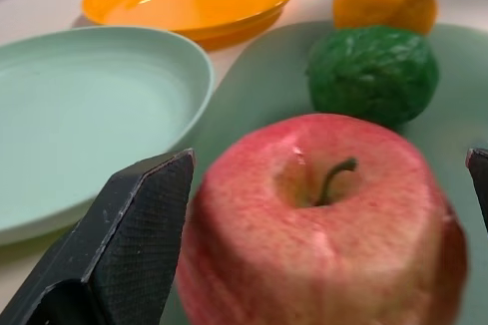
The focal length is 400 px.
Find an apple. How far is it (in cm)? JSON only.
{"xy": [319, 256], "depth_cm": 8.0}
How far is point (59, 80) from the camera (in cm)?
26.7
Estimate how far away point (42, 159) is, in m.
0.205
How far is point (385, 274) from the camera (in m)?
0.079
